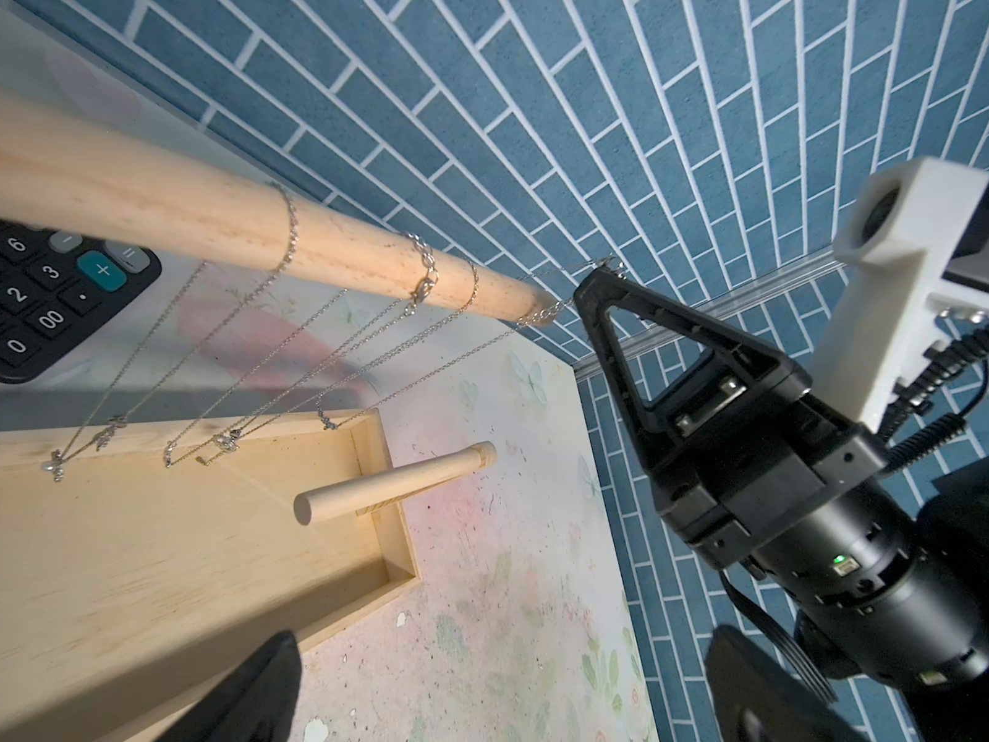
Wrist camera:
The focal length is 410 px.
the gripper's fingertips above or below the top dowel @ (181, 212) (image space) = below
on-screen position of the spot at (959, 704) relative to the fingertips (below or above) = below
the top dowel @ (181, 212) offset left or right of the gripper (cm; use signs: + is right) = -6.1
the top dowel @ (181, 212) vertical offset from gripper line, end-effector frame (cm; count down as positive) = -8.2
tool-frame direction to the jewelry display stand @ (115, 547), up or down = down
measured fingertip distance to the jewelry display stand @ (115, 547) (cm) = 26.4
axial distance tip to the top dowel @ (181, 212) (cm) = 2.2
